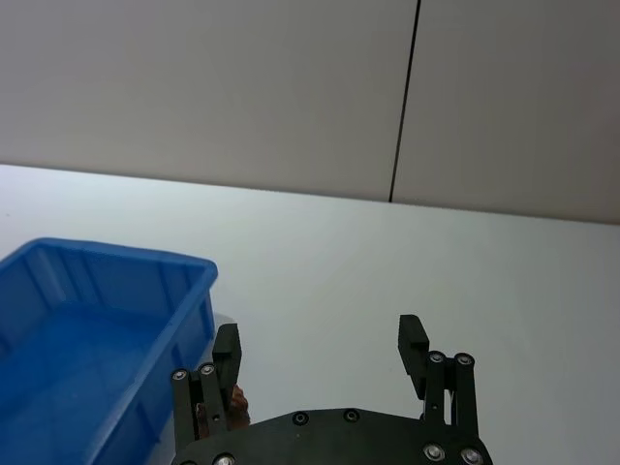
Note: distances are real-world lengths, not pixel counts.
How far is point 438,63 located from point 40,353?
49.9 cm

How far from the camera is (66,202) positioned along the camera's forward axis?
524 mm

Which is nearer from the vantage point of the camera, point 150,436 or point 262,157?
point 150,436

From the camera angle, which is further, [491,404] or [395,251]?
[395,251]

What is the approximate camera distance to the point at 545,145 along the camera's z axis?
0.471m

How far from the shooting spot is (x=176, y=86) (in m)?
0.512

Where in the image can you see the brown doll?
[237,399]

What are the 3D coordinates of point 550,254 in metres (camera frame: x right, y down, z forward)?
(0.285, 0.025, 0.445)

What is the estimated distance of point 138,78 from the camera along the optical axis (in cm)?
51.4

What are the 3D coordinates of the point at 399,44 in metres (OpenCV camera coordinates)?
(0.106, -0.220, 0.442)

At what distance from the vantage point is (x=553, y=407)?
11.50 inches

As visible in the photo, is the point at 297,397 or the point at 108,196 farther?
the point at 108,196

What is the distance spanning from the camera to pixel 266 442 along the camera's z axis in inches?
4.14

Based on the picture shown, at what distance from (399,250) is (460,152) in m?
0.164

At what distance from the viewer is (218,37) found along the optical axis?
0.471m

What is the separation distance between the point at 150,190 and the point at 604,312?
578 millimetres

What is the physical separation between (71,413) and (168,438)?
0.077 meters

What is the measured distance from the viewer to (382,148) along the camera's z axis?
1.692ft
